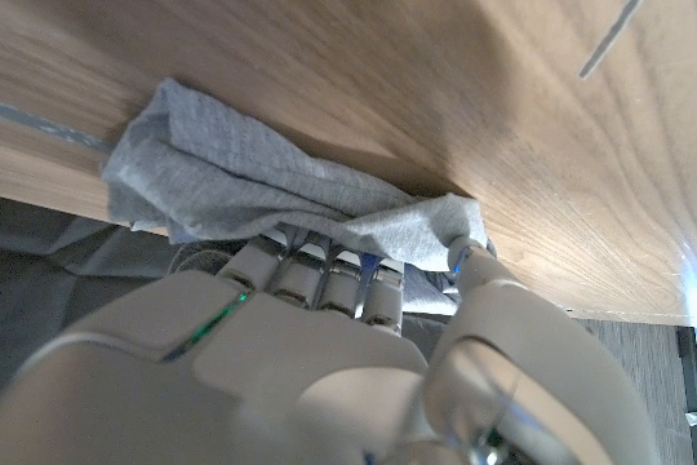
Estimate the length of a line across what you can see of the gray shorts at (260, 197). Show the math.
True span ≈ 13.1 cm
Edge pixels: (119, 140), (443, 271)
Span in pixels = √((443 - 119)² + (271 - 140)²) = 349 px
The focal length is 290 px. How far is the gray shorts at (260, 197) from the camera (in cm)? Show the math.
Distance from the camera = focal length × true span / span in pixels = 290 × 13.1 / 349 = 10.9 cm
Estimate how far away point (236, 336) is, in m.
0.064
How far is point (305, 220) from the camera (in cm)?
10.9
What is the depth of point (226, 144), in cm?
9.2
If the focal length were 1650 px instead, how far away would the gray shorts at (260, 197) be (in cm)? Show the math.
Distance from the camera = focal length × true span / span in pixels = 1650 × 13.1 / 349 = 61.9 cm
